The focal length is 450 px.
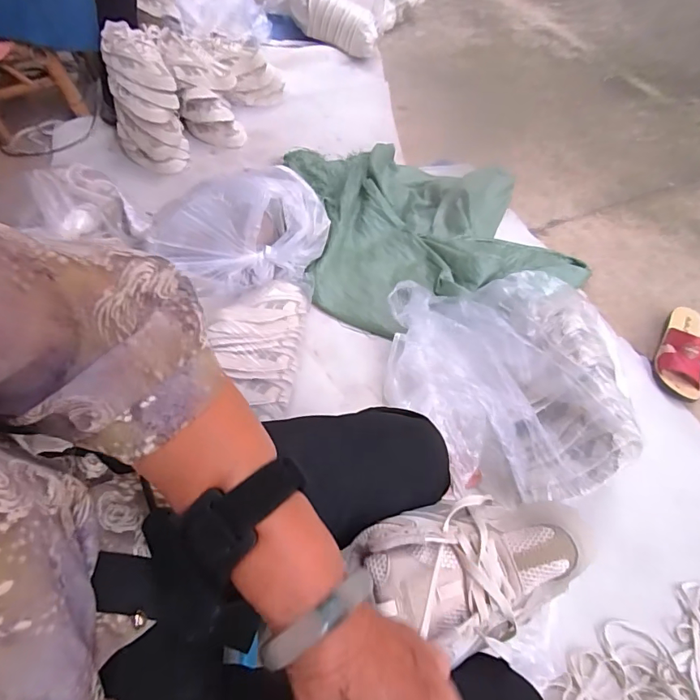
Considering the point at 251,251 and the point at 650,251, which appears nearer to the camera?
the point at 251,251

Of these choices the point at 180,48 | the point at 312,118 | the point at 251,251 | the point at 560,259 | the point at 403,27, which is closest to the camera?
the point at 251,251

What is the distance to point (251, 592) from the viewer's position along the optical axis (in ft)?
0.714

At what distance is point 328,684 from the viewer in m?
0.201

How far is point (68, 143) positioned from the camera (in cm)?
145.9

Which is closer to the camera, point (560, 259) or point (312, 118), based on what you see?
point (560, 259)

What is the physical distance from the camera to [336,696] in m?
0.200

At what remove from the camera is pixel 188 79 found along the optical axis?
1.310 metres

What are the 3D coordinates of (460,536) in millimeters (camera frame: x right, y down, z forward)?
(89, 150, 359)

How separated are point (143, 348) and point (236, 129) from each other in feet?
4.360

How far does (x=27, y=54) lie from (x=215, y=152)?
529mm

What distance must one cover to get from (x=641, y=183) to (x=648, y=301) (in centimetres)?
47.9

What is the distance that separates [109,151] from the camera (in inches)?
56.52

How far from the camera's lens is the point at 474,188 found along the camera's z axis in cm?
112.7

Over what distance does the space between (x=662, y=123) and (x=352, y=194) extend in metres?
1.179

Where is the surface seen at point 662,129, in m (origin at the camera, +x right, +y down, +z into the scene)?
(1.045, -0.737, 1.499)

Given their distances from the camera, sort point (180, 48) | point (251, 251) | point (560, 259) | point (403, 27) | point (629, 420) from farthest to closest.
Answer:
point (403, 27) > point (180, 48) > point (560, 259) > point (251, 251) > point (629, 420)

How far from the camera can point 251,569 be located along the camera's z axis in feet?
0.715

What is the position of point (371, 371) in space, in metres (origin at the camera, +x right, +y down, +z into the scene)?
(0.046, 0.046, 0.936)

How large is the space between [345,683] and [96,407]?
170 millimetres

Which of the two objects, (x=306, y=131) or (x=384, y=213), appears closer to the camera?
(x=384, y=213)

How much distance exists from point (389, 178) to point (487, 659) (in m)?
1.132

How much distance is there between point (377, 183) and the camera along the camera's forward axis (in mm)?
1152
